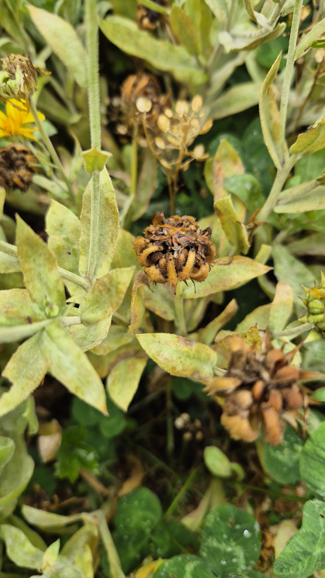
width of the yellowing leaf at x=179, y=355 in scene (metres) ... 0.012
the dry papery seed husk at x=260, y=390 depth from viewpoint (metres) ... 0.133
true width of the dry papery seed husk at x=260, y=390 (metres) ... 0.027
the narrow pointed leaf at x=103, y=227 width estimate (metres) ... 0.011
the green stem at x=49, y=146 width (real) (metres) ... 0.002
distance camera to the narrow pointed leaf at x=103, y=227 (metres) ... 0.164
